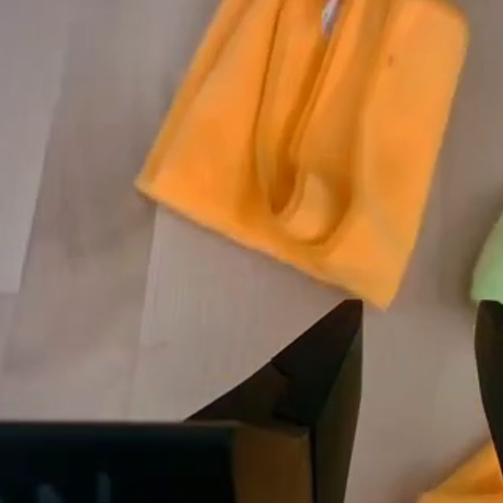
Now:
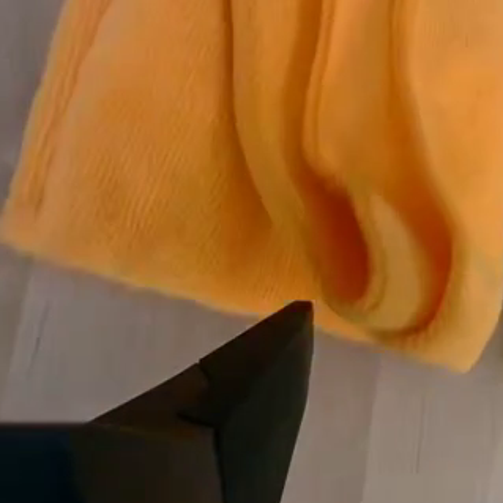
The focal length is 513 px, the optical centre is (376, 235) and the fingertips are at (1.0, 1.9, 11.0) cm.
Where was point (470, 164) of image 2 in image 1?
[399, 174]
